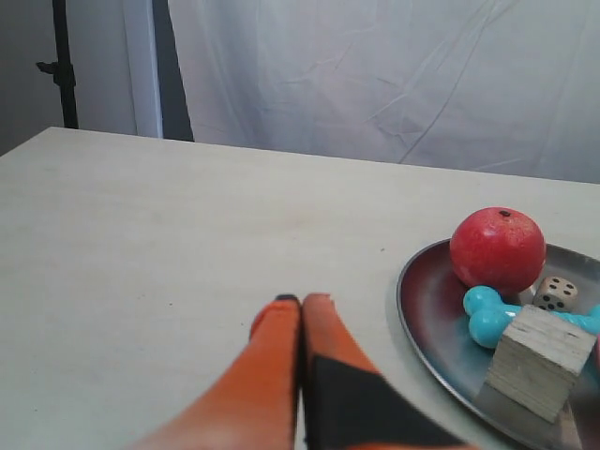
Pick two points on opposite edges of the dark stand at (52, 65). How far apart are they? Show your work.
True size ≈ 4.9 cm
Edge pixels: (39, 67), (71, 63)
Apparent size = √((71 − 39)² + (67 − 63)²) = 32 px
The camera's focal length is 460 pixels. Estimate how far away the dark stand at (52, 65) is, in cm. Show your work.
Distance from the camera = focal length × true size ÷ apparent size = 460 × 4.9 ÷ 32 = 70.4 cm
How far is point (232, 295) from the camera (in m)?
0.416
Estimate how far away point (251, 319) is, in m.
0.392
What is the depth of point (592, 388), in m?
0.351
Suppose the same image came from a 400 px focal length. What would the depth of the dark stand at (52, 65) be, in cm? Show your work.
Distance from the camera = focal length × true size ÷ apparent size = 400 × 4.9 ÷ 32 = 61.3 cm
